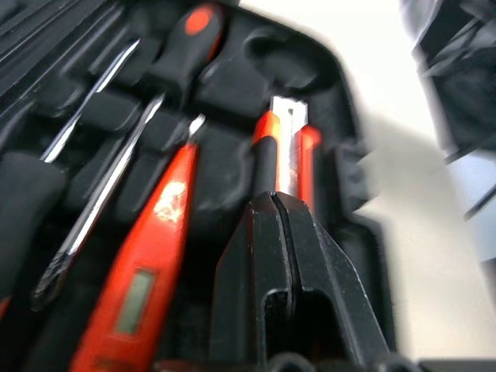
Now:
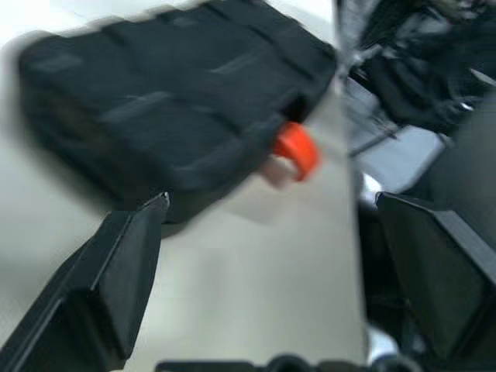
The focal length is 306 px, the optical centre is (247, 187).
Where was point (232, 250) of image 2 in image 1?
out of view
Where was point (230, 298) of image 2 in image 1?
out of view
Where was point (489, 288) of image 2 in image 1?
on the gripper
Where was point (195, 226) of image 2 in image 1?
out of view
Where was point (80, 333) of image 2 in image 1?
on the gripper
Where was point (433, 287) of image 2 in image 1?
on the gripper
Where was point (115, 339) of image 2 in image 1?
on the gripper
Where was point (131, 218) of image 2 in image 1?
on the gripper
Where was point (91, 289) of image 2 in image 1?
on the gripper
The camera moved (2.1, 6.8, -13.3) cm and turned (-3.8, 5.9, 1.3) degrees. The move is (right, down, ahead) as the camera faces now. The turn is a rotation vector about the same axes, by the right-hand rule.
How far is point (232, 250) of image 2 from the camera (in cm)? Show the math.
Same point in image 1: out of view, so can't triangulate
Depth by eye ≈ 18.8 cm
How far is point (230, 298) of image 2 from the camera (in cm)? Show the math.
Same point in image 1: out of view, so can't triangulate
Depth by eye ≈ 17.1 cm
